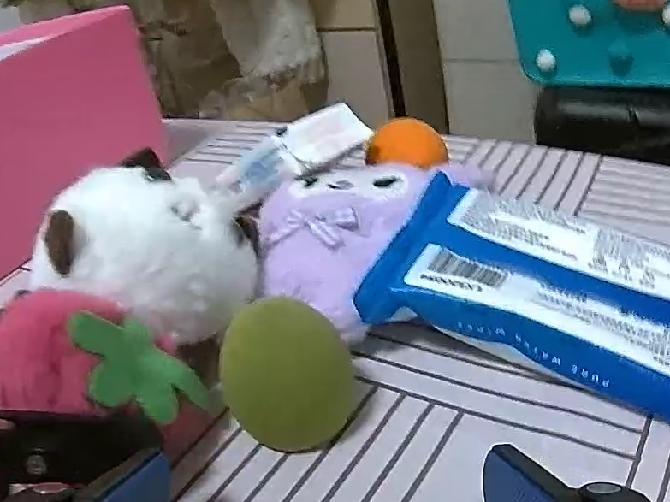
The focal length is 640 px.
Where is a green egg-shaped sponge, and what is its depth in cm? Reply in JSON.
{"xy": [289, 387], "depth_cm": 17.7}
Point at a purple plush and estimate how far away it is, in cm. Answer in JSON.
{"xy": [327, 226], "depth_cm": 22.5}
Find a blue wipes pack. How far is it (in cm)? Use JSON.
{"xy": [641, 321], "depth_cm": 18.2}
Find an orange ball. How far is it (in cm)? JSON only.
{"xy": [403, 140], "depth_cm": 27.2}
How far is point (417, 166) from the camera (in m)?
0.264
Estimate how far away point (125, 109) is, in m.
0.362
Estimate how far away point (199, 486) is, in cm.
18.4
